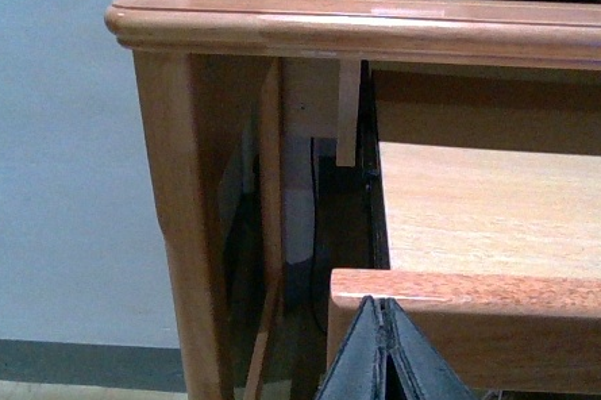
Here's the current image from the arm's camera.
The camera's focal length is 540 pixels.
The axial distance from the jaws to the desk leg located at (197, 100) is 27.0 cm.
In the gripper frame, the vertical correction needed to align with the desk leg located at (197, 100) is 5.1 cm down.
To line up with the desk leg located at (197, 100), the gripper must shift left.
